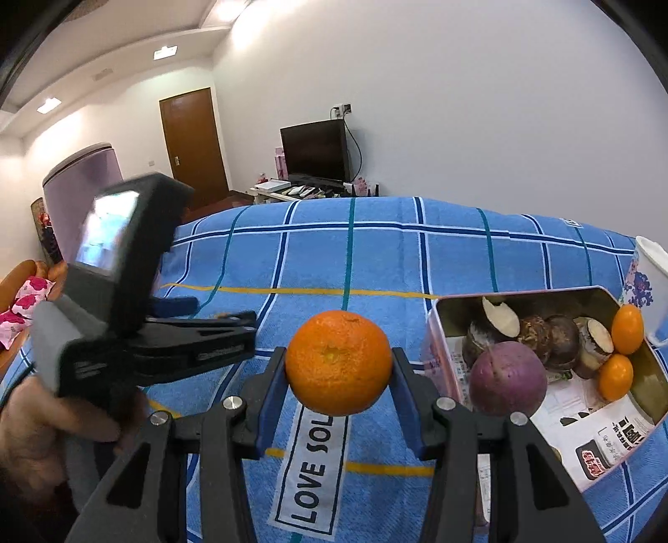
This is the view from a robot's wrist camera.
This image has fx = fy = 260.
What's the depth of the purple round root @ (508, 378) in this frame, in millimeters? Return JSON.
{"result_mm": 105}
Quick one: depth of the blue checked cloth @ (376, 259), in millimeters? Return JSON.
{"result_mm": 262}
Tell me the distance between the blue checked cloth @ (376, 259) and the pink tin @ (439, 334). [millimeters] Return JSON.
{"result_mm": 134}
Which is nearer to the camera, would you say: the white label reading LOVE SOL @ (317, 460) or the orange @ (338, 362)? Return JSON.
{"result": "orange"}
